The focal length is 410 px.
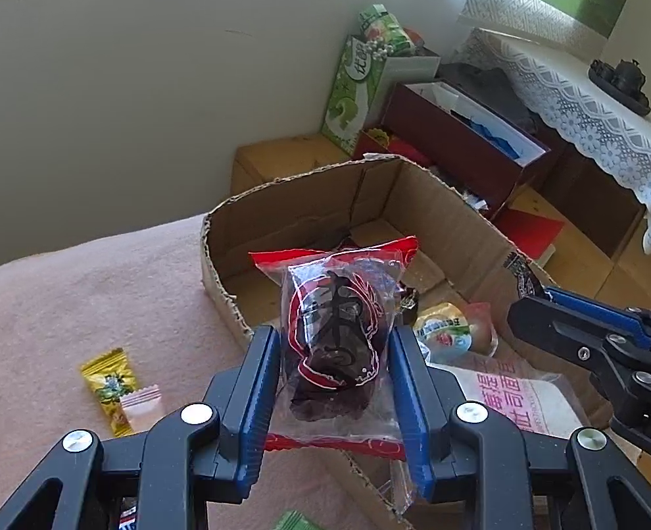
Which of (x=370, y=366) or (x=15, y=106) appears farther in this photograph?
(x=15, y=106)

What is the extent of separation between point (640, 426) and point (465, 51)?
1121mm

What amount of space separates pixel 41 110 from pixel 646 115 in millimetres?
1464

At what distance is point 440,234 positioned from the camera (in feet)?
0.942

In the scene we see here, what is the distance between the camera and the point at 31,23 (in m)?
0.359

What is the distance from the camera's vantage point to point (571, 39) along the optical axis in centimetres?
124.1

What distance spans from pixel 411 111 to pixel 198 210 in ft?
1.601

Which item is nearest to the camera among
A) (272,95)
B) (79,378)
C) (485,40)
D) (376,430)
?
(376,430)

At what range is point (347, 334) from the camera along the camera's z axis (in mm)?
105

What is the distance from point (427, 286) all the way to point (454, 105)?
632 mm

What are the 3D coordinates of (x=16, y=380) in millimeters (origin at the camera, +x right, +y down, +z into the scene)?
(-175, 69, 174)

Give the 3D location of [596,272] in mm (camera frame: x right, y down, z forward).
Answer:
(633, 30, 798)

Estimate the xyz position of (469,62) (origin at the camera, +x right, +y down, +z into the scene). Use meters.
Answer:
(0.402, -0.558, 0.973)

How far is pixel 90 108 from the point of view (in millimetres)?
518

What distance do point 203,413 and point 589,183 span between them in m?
1.397

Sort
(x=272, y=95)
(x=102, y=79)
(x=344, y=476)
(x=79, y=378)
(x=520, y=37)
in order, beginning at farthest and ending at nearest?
1. (x=520, y=37)
2. (x=272, y=95)
3. (x=102, y=79)
4. (x=79, y=378)
5. (x=344, y=476)

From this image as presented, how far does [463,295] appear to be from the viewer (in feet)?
0.938

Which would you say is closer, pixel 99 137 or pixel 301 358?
pixel 301 358

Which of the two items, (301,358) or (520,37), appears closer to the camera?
(301,358)

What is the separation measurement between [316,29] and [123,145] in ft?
1.360

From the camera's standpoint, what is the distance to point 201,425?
0.251ft

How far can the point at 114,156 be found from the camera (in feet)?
2.001

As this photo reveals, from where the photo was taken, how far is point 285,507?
0.175 m
